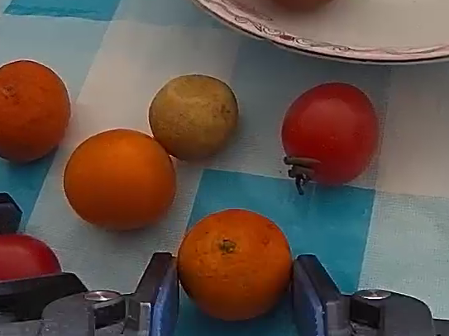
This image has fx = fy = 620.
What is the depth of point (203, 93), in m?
0.19
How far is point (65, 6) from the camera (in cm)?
25.1
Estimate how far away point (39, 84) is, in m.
0.20
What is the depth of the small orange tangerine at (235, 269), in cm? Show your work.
Physical size: about 2.7 cm
Endpoints: (220, 211), (249, 320)
Size in pixels = sqrt((249 - 220)^2 + (320 - 211)^2) = 113 px
Depth = focal length * physical size / size in pixels = 620 * 2.7 / 113 = 14.8 cm
